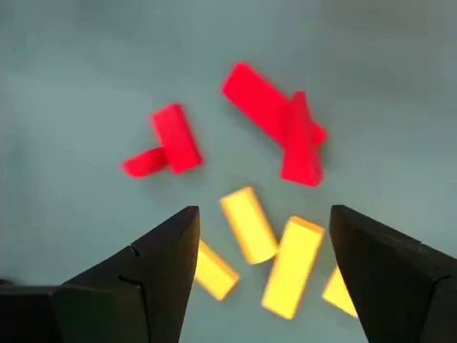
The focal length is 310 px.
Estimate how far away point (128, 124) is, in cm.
32.4
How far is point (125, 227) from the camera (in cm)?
35.9
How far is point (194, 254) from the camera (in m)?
0.096
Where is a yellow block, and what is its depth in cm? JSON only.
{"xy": [303, 234], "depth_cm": 24.8}
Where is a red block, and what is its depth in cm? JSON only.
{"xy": [303, 168], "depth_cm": 21.7}
